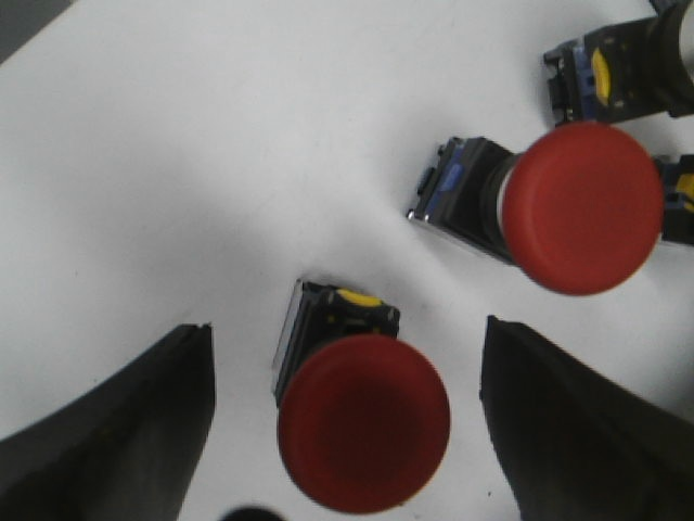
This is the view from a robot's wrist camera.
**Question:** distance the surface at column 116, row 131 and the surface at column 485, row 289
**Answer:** 13.9 centimeters

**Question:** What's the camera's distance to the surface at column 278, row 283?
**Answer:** 18.5 centimeters

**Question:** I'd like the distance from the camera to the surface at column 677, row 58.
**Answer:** 13.8 centimeters

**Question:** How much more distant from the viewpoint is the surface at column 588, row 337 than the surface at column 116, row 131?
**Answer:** 3.6 centimeters

